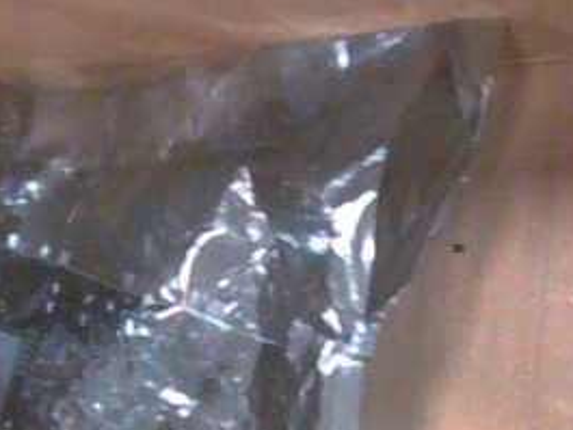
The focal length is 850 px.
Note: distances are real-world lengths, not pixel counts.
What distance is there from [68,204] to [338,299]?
10.0cm

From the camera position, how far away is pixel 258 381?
20.7 cm

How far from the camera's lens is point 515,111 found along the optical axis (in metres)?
0.218

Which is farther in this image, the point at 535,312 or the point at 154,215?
the point at 154,215

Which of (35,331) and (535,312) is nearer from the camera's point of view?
(535,312)

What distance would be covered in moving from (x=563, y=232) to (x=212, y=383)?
91 millimetres

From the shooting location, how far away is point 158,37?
0.757ft

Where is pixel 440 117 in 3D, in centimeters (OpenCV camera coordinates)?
(3.5, -2.3, 20.6)

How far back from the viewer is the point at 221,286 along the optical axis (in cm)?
21.7

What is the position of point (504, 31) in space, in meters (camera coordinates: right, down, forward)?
(0.049, -0.042, 0.204)

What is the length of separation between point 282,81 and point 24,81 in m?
0.103

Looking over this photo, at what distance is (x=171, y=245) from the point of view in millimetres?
230

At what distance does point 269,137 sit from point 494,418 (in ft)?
0.286

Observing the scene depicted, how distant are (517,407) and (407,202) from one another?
53mm

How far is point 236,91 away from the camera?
0.755 feet

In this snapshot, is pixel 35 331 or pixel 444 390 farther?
pixel 35 331

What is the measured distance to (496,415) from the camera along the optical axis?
20.5cm

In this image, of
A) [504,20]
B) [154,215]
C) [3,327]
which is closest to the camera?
[504,20]

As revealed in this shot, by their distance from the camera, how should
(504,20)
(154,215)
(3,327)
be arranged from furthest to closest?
(3,327)
(154,215)
(504,20)

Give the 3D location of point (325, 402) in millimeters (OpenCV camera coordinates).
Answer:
(9, 44, 199)

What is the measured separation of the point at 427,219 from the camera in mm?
214

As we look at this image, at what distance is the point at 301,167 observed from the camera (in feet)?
0.703

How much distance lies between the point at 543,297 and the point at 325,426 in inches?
2.31
